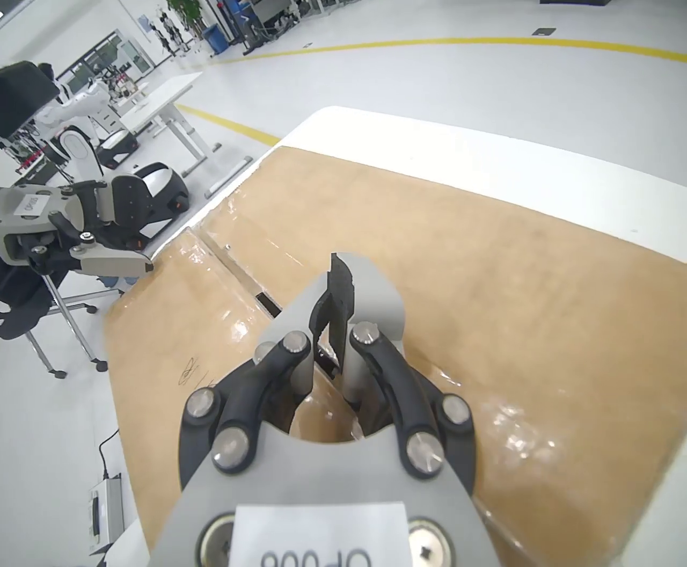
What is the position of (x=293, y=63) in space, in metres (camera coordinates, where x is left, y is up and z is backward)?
(0.495, 2.371, -2.854)

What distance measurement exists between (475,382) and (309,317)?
0.230ft

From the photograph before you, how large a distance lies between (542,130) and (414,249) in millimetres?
1441

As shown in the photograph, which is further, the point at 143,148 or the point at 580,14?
the point at 143,148

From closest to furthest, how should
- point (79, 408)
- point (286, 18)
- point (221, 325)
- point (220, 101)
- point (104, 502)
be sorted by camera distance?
point (221, 325), point (104, 502), point (79, 408), point (220, 101), point (286, 18)

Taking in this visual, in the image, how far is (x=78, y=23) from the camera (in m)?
4.289

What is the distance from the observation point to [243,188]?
0.799 feet

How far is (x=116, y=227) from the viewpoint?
281mm

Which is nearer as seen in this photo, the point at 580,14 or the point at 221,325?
the point at 221,325

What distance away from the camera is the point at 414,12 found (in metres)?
2.334

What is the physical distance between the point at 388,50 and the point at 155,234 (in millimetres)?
2410

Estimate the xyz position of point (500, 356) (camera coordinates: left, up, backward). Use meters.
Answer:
(-0.065, -0.034, -0.099)

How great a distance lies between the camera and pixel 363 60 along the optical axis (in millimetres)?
2178

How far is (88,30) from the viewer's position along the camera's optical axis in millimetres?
4414

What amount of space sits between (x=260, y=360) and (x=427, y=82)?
2082 millimetres

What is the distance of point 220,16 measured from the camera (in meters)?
4.329

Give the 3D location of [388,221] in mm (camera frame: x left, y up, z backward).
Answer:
(-29, 28, -148)

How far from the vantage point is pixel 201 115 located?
3.127m

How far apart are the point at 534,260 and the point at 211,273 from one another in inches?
7.82

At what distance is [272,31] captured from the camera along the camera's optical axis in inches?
158.69

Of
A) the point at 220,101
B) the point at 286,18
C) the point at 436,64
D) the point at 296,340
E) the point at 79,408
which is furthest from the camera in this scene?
the point at 286,18

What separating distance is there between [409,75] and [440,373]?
7.263 feet

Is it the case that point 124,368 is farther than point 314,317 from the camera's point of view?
Yes
